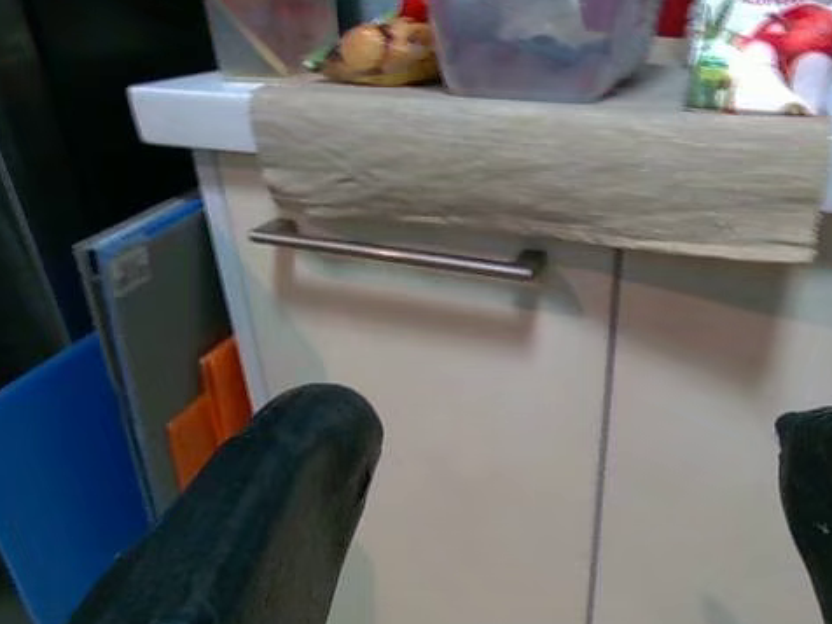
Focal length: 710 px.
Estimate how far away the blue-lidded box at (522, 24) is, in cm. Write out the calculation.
True size ≈ 12.9 cm
Opposite edges: (434, 24), (654, 24)
Size in pixels = 654 - 434 = 220 px
Depth = focal length · true size / size in pixels = 710 · 12.9 / 220 = 41.6 cm
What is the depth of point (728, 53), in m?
0.356
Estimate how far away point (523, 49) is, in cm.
39.6
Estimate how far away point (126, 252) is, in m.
0.455
